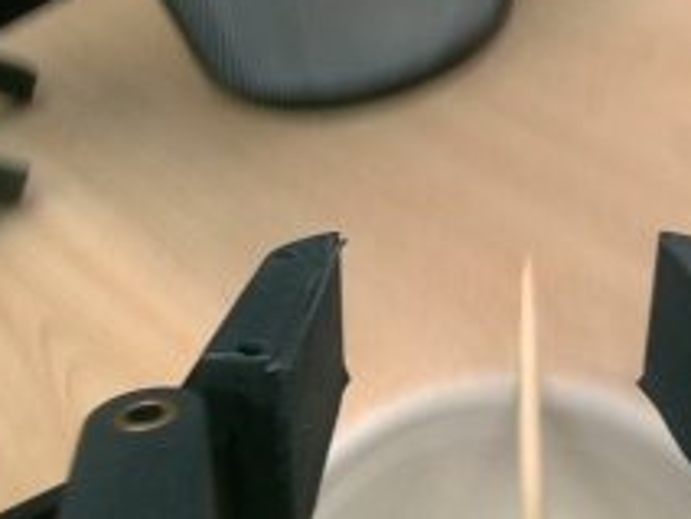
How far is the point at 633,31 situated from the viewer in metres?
0.349

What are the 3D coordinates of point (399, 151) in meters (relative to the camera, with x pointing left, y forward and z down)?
(-0.026, 0.334, -0.051)

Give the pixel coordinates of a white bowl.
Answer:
(435, 416)

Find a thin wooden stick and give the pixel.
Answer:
(532, 439)

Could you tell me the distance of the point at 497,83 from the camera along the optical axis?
35.0cm

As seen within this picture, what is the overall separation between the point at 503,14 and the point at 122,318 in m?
0.254

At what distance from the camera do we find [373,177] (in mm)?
327

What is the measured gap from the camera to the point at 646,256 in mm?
258

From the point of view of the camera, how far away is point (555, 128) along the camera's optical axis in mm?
317

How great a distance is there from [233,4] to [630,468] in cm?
26.5

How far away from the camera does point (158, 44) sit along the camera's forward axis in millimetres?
460

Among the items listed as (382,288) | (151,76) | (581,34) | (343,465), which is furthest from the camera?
(151,76)

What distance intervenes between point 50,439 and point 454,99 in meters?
0.230

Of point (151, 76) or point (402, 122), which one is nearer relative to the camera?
point (402, 122)

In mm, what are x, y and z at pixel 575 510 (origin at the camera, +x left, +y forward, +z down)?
(-69, 206, 75)

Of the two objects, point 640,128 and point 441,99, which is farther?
point 441,99

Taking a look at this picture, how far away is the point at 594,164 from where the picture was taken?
0.295 m

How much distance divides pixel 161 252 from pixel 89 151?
0.342ft

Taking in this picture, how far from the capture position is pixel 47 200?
1.250 feet
